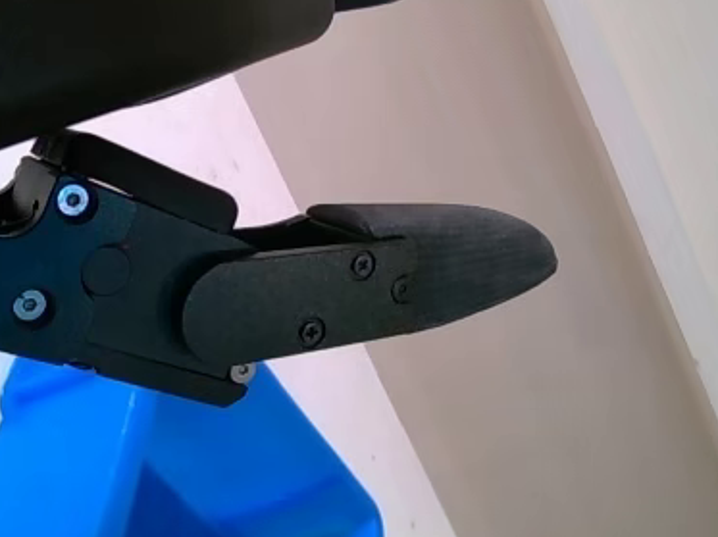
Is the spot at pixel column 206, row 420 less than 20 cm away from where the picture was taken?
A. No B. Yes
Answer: A. No
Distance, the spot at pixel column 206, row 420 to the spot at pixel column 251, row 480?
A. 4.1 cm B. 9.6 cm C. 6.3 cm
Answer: A. 4.1 cm
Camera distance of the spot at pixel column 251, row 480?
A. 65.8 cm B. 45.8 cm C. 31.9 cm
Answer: C. 31.9 cm
